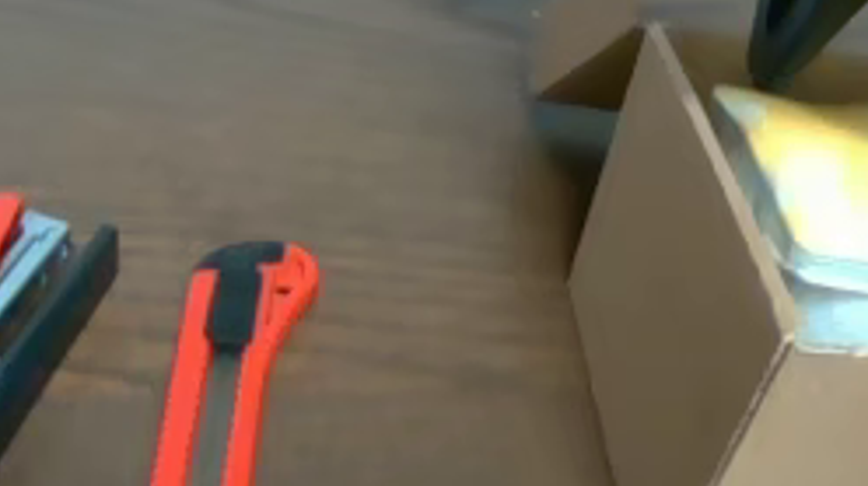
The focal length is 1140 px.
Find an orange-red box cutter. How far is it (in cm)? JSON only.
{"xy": [253, 281], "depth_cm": 34.1}
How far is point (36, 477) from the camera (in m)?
0.280
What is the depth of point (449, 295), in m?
0.370
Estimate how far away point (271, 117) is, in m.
0.424
